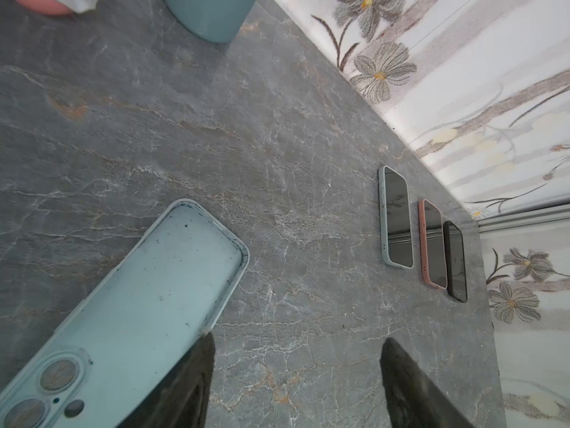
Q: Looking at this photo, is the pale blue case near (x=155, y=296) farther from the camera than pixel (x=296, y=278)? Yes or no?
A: No.
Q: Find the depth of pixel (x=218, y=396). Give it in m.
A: Approximately 0.180 m.
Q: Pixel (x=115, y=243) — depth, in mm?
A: Approximately 164 mm.
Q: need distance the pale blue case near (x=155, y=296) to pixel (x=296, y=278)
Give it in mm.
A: Approximately 126 mm.
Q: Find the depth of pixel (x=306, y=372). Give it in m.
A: Approximately 0.226 m.
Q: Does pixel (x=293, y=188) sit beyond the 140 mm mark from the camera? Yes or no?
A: Yes.
